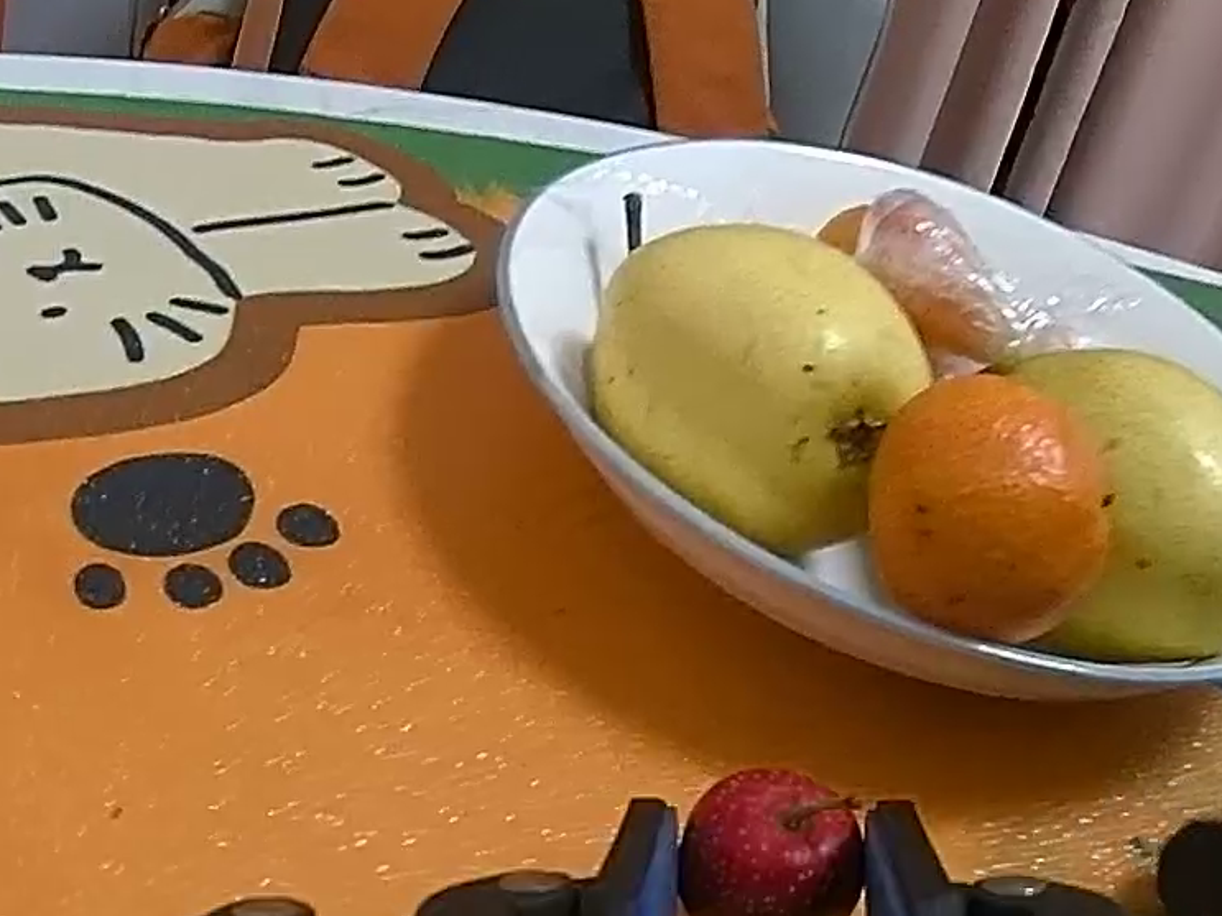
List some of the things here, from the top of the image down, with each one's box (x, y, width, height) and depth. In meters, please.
- plastic-wrapped fruit: [817, 189, 249, 178], 0.228 m
- yellow-green pear: [589, 224, 342, 332], 0.202 m
- orange fruit: [867, 375, 243, 266], 0.183 m

